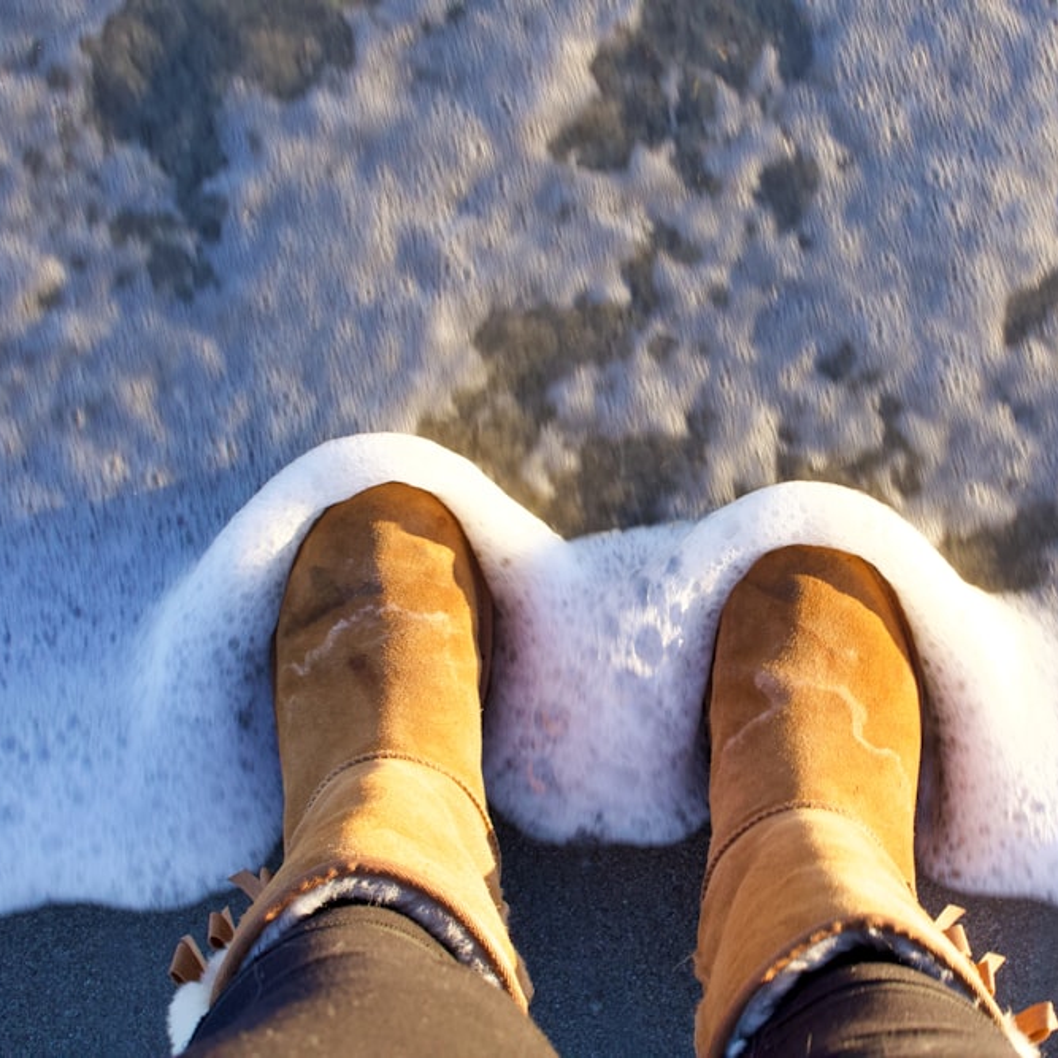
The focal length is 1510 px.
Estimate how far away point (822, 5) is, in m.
0.786
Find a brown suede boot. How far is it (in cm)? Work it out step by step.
Position in the image: (386, 732)
Edges: (376, 489), (395, 908)
Size in the image = √((395 − 376)² + (908 − 489)²) = 419 px
Real size ≈ 20.0 cm
Depth = focal length × real size / size in the image = 1510 × 20.0 / 419 = 72.1 cm
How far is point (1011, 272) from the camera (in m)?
0.786
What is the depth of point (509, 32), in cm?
78.3
